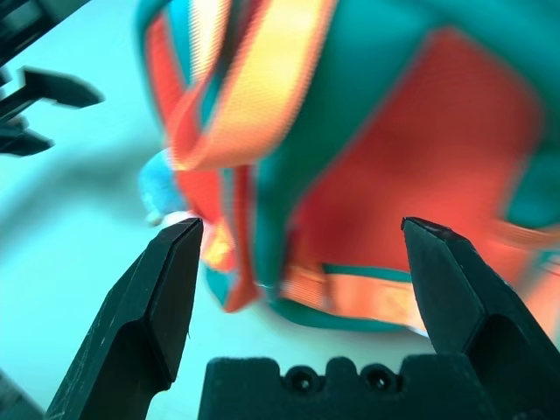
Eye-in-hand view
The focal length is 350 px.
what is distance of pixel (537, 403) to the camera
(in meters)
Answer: Approx. 0.063m.
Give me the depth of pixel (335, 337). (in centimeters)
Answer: Approx. 26.0cm.
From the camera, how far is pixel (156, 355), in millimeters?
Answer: Approx. 85mm.
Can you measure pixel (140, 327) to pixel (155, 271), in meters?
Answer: Approx. 0.016m.
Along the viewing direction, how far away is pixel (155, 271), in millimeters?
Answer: Approx. 92mm.
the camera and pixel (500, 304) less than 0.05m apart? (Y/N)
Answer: N.
